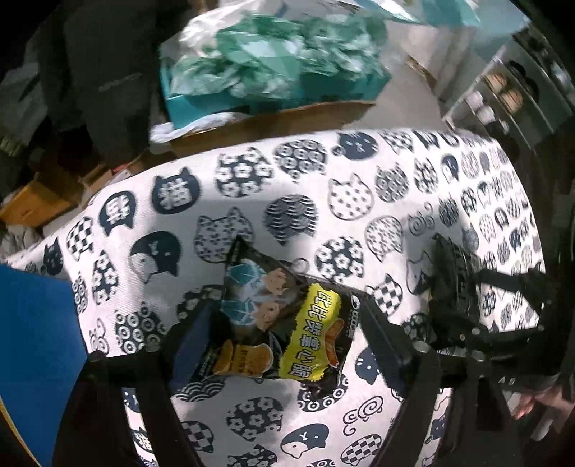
Q1. Tell me the distance between the camera and the spot at pixel (x=352, y=351). In mm, please. No need to be exact.
A1. 149 millimetres.

Q2. Tell me the distance between the camera and the spot at pixel (x=289, y=328). In mm, please. No need to be exact.
A2. 113 millimetres.

Q3. Tell me the distance between the camera and the spot at pixel (x=244, y=285). In mm, please. No need to be exact.
A3. 116 millimetres.

Q4. Tell me the distance between the camera and the spot at pixel (x=381, y=184). In mm, please. No need to be exact.
A4. 179 millimetres.

Q5. Tell me the distance between the camera and the spot at pixel (x=205, y=137). In mm, please. No need to be exact.
A5. 248 millimetres.

Q6. Tell me the distance between the camera and the spot at pixel (x=121, y=329). In mm, please. No need to be exact.
A6. 111 millimetres.

Q7. camera to the spot at pixel (x=225, y=90) distance pls
In mm, please. No need to be exact.
A7. 185 millimetres.

Q8. Now find how far the spot at pixel (x=121, y=329) is from the spot at pixel (x=352, y=351). In mm, please. No need to be exact.
A8. 170 millimetres.

